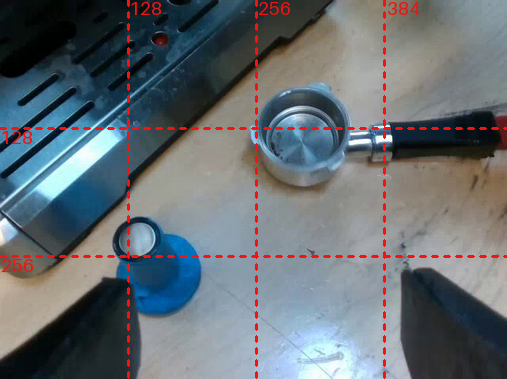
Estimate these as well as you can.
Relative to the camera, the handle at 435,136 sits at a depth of 32 centimeters.
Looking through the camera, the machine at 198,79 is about 31 centimeters away.
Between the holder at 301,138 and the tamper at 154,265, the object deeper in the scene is the holder.
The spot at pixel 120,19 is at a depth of 31 centimeters.
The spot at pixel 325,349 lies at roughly 29 centimeters from the camera.
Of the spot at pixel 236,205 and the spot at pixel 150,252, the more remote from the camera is the spot at pixel 236,205.
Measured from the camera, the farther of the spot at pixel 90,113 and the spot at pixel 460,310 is the spot at pixel 90,113.
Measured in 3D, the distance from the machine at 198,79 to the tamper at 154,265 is 13 centimeters.
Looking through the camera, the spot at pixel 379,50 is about 38 centimeters away.
